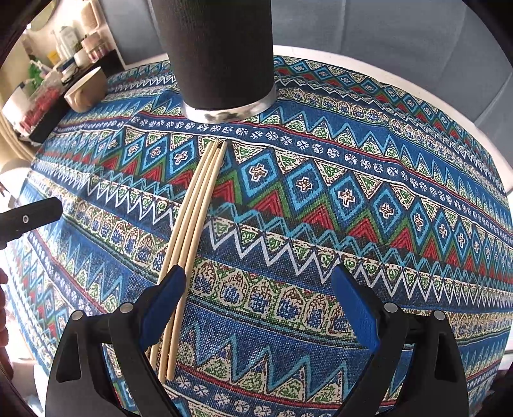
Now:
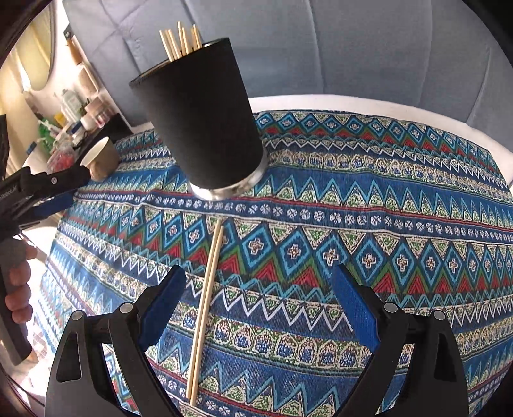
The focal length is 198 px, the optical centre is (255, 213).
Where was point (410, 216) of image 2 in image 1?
[424, 179]
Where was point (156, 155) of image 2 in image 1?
[149, 84]
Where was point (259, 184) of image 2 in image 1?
[265, 113]
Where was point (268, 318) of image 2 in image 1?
[268, 262]
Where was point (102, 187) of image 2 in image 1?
[84, 118]
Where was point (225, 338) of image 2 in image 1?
[208, 289]
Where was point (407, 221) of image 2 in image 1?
[421, 183]
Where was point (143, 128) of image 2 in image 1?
[138, 64]
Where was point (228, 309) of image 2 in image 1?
[215, 247]
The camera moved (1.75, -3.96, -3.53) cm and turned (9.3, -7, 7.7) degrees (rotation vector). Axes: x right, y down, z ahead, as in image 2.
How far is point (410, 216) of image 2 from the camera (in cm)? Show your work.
Match in image 1: (424, 179)
Lens distortion: too large to triangulate
Depth by eye ≈ 16.3 cm
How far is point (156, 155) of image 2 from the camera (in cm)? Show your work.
Match in image 1: (149, 84)
Lens distortion: too large to triangulate
Depth by eye ≈ 33.6 cm
